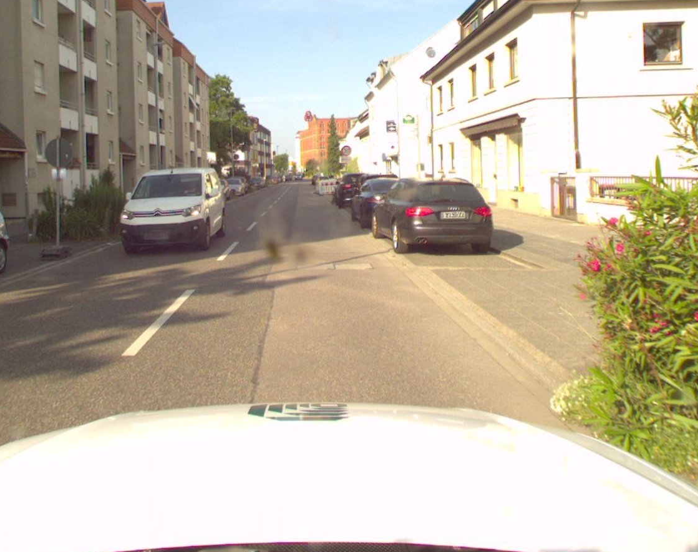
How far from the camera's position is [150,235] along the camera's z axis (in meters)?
12.4

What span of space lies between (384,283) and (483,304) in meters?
1.71

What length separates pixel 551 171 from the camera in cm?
1919

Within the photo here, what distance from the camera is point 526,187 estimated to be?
21039 mm

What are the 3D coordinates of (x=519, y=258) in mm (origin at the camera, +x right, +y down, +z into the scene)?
(2855, -335, 10715)

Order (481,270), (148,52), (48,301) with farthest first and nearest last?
1. (148,52)
2. (481,270)
3. (48,301)

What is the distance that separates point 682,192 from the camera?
124 inches

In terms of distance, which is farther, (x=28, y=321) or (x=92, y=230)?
(x=92, y=230)

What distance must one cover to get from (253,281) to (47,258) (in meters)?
5.38

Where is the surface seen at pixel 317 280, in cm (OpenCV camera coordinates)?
(-47, 4, 874)

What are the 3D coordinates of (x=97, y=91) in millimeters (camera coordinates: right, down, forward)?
(-13185, -9415, 29502)

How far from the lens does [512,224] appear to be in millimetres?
16503

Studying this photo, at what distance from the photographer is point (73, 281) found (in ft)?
30.2

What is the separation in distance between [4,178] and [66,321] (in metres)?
18.6

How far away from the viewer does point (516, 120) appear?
20.7 m

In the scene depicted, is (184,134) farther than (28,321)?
Yes

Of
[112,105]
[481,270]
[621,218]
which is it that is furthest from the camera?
[112,105]

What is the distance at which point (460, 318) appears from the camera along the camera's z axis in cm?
673

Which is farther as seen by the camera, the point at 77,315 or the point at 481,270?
the point at 481,270

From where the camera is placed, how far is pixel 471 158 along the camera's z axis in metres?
28.0

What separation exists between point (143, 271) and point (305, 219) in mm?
10543

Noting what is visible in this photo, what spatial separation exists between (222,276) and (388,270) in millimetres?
2609

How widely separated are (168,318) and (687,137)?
5028 millimetres
